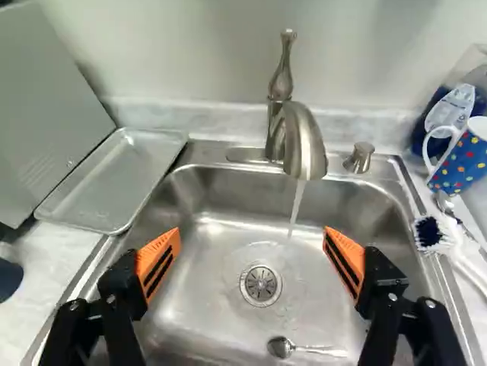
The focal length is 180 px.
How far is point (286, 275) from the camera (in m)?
0.501
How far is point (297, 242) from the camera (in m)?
0.538
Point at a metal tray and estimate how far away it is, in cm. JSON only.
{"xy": [115, 183], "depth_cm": 44.3}
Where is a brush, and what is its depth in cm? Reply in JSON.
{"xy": [437, 232], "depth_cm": 28.6}
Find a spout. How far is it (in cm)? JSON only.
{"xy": [304, 148], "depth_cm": 20.6}
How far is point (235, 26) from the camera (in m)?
0.359
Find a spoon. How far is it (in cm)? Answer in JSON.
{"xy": [282, 348], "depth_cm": 40.3}
